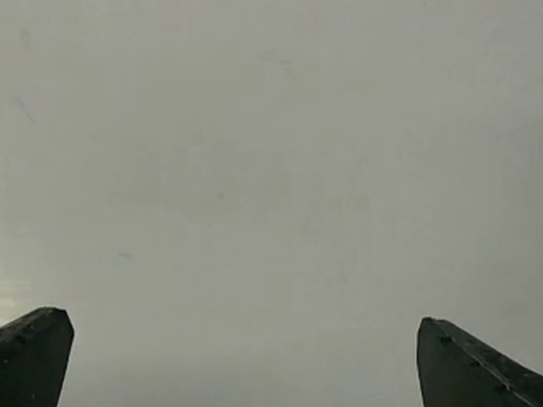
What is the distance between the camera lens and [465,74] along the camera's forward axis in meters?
0.55

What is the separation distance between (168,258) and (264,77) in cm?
15.3

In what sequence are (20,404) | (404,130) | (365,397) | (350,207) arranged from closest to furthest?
(20,404), (365,397), (350,207), (404,130)

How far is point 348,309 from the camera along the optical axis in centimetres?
46.3

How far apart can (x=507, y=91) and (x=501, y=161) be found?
67mm

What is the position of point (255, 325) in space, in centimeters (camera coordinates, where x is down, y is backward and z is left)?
(8.3, -43.2, 1.1)

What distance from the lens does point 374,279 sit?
477 millimetres

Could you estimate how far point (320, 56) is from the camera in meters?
0.50

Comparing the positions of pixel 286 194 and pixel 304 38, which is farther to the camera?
pixel 304 38

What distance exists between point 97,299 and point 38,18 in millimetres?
184

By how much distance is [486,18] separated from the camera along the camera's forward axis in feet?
1.90

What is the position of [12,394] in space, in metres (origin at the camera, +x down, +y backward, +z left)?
(0.035, -0.115, 0.048)

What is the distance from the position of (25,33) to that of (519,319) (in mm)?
426

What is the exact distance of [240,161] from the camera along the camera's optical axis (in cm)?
45.4

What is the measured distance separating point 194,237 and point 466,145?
249mm

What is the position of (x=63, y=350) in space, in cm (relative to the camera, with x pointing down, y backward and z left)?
(3.4, -14.7, 4.9)

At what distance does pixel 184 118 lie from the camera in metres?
0.45

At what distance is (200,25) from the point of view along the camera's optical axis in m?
0.47

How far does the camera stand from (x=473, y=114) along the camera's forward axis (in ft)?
1.80

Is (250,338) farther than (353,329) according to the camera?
No

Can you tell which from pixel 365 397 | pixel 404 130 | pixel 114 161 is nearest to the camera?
pixel 114 161

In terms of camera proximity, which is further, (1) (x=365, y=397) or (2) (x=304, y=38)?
(2) (x=304, y=38)

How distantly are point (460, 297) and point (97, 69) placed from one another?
1.039 feet
